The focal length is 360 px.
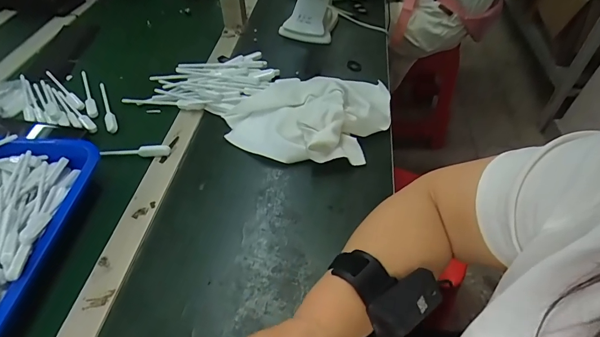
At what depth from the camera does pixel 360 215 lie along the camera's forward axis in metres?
0.455

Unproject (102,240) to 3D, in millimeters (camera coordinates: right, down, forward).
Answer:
(-271, 100, 494)

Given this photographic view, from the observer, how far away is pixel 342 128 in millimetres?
506

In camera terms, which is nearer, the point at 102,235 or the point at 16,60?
the point at 102,235

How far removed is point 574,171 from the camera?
24.5 cm

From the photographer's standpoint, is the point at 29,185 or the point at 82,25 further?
the point at 82,25

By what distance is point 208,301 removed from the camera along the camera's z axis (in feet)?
1.240

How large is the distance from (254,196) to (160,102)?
0.824ft

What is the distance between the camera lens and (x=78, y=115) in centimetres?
58.4

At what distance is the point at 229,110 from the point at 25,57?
46.0 centimetres

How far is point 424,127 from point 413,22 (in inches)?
24.84

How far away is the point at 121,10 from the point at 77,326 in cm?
76.8

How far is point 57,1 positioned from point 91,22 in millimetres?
80

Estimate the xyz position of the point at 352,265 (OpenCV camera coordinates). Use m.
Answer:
(0.047, 0.088, 0.324)

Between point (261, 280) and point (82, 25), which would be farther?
point (82, 25)

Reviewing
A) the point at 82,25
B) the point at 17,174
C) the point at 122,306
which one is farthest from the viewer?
the point at 82,25

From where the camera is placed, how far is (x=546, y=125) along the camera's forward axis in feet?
4.920

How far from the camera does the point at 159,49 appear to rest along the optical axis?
28.57 inches

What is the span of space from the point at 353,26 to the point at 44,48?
0.631 m

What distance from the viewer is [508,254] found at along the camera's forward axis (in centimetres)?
28.6

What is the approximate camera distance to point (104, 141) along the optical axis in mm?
557

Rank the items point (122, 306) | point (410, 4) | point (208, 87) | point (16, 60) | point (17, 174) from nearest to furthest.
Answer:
point (122, 306) → point (17, 174) → point (208, 87) → point (16, 60) → point (410, 4)

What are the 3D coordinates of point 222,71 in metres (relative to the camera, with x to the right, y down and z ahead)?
(-0.133, -0.166, 0.615)
